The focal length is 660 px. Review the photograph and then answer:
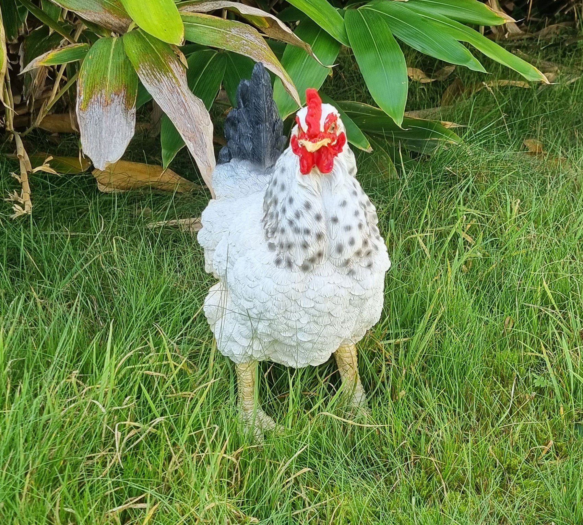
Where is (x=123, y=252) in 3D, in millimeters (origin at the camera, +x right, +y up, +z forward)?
(-535, 31, 2113)

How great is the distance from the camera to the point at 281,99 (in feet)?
6.50

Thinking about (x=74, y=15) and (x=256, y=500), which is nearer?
(x=256, y=500)

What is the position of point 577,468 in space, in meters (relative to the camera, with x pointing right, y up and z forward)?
(0.70, -0.50, 1.61)

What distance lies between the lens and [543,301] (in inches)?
79.9

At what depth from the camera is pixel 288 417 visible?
1.65 metres

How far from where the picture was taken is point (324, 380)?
6.31 feet

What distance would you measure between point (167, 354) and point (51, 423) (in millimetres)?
343

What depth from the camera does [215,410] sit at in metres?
1.67

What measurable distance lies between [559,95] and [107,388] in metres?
2.41

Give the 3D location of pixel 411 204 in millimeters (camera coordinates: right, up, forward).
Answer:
(410, 198, 2270)

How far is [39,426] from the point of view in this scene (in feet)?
4.73

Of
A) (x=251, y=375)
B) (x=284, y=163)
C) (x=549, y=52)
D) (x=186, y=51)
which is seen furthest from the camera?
(x=549, y=52)

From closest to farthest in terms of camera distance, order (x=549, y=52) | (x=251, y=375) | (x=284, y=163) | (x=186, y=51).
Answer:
(x=284, y=163), (x=251, y=375), (x=186, y=51), (x=549, y=52)

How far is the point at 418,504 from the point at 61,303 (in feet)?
3.75

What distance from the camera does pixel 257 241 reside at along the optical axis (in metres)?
1.56

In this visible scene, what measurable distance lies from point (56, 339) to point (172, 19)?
34.6 inches

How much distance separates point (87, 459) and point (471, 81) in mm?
2361

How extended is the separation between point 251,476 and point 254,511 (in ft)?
0.27

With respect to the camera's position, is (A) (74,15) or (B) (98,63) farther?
(A) (74,15)

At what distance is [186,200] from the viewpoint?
246 cm

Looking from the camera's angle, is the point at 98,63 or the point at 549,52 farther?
the point at 549,52

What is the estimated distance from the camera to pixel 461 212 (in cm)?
224
